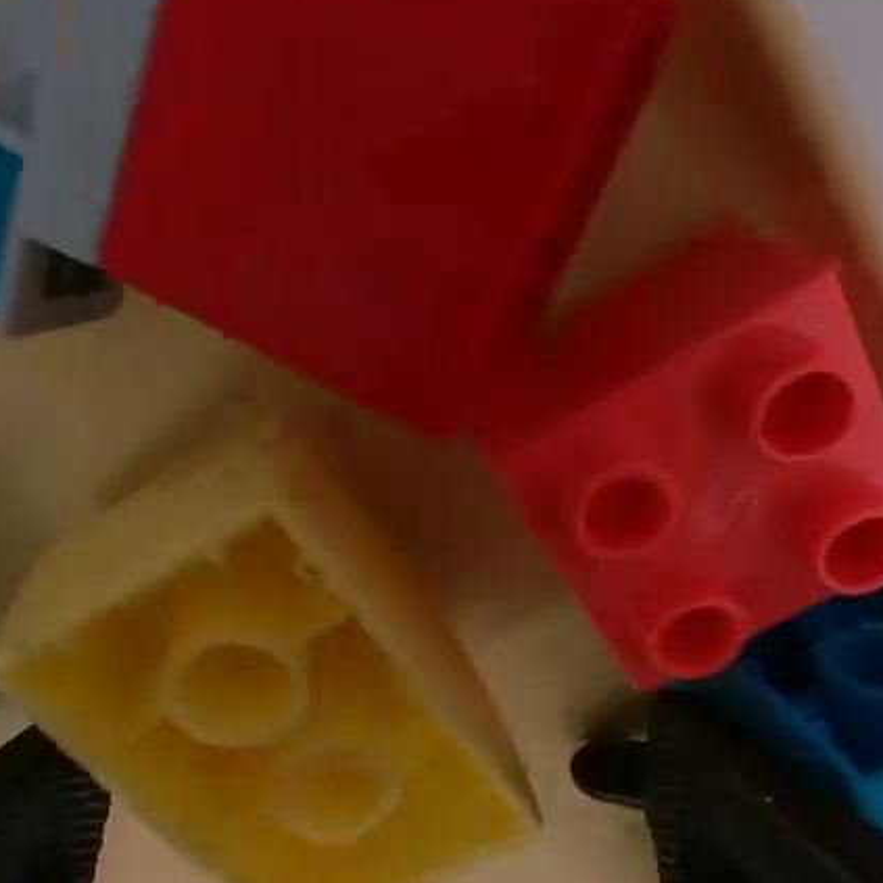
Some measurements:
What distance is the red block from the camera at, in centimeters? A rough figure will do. 7cm.
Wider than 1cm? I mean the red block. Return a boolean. True
